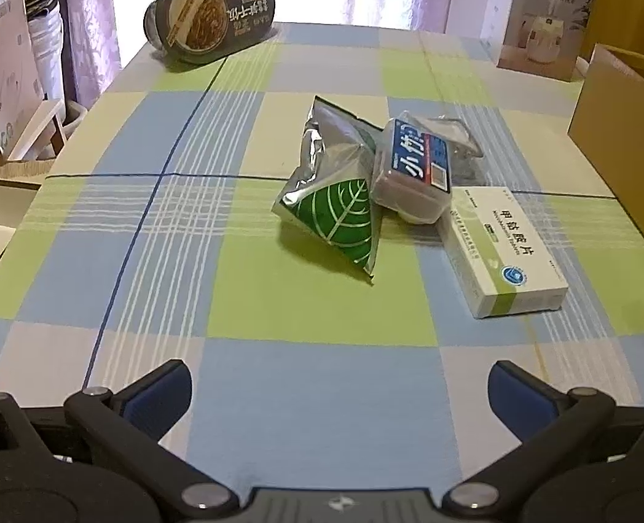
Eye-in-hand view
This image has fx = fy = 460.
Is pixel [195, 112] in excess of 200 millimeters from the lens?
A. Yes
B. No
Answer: A. Yes
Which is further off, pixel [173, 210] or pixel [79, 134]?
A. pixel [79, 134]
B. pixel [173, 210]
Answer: A. pixel [79, 134]
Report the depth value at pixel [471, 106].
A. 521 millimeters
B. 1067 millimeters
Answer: A. 521 millimeters
